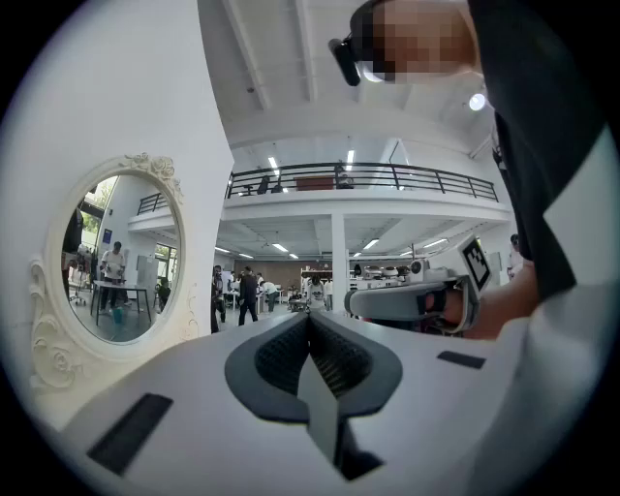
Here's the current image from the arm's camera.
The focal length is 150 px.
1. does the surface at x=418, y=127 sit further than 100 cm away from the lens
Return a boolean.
True
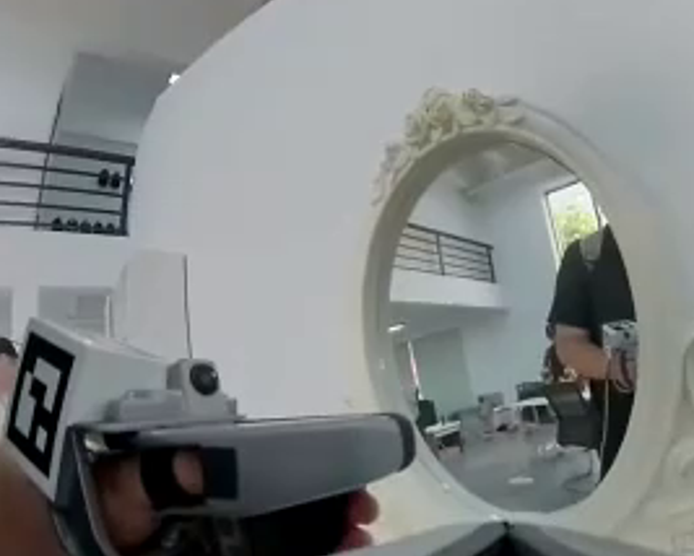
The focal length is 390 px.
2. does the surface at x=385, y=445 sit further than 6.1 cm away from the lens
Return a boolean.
True
